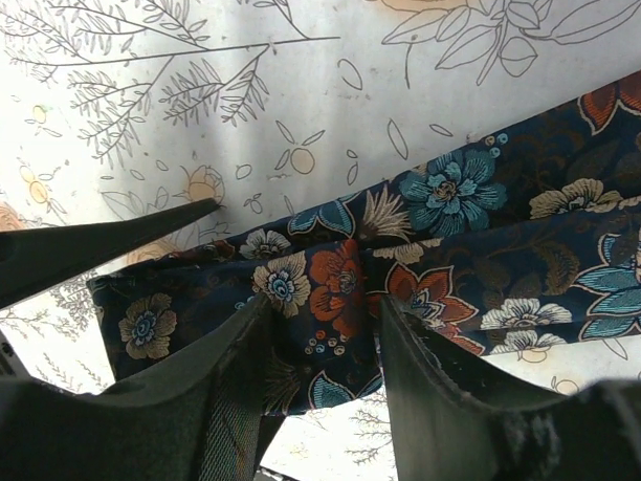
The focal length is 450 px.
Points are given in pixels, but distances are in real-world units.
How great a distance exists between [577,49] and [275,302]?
0.362 ft

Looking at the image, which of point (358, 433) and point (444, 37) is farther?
point (358, 433)

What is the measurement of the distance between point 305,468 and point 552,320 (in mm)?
153

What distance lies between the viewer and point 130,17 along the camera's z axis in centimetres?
16.5

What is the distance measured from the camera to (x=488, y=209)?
133 millimetres

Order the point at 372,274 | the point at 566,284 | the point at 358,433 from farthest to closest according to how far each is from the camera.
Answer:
the point at 358,433 > the point at 372,274 > the point at 566,284

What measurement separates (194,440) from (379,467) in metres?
0.165

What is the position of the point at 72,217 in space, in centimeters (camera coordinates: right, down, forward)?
(-12.1, -1.1, 22.4)

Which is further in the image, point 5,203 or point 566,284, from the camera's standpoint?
point 5,203

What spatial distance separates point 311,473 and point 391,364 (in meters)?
0.139

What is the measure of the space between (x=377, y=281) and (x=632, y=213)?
0.236 feet

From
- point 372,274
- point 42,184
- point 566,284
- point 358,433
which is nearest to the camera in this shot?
point 566,284

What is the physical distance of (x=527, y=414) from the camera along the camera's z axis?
4.2cm

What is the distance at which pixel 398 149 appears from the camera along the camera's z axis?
142mm

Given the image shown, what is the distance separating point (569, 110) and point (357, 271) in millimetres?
74

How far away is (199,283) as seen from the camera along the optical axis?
6.23 inches

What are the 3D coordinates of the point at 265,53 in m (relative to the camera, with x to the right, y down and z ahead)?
(-0.018, -0.061, 0.149)

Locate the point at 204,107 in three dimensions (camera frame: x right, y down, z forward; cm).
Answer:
(-4.2, -4.9, 16.7)

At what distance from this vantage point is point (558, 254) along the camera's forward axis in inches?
4.69

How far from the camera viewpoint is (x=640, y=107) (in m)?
0.109

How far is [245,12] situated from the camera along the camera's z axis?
0.479 feet

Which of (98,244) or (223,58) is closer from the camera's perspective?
(98,244)

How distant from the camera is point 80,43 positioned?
0.588 feet
